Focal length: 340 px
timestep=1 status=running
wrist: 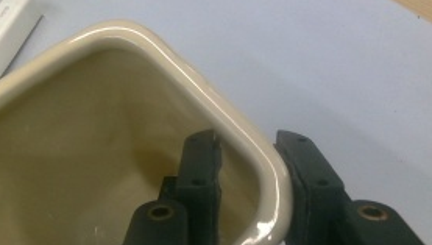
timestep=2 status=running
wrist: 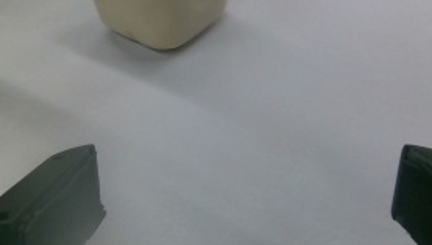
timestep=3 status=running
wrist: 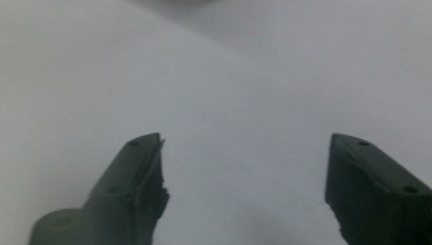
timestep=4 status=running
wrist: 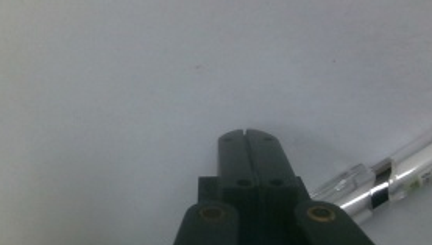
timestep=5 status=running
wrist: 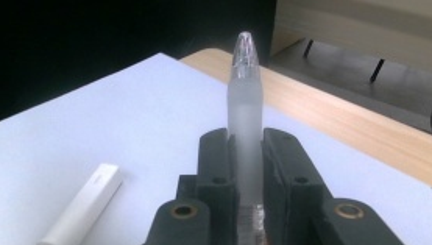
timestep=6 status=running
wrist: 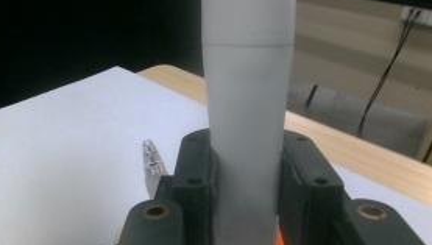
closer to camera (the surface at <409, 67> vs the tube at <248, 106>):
the tube at <248, 106>
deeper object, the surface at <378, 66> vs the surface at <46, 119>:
the surface at <378, 66>
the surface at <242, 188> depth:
4 inches
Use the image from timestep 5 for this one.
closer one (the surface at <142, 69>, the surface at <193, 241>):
the surface at <193, 241>
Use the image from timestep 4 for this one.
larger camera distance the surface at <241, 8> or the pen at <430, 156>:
the surface at <241, 8>
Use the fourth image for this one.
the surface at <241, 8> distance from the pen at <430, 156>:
3 inches
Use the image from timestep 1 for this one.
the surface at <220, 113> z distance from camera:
4 inches
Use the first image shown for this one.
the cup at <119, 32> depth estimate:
4 inches
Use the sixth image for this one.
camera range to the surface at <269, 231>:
4 inches
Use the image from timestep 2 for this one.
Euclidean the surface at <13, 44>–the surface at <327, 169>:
10 inches
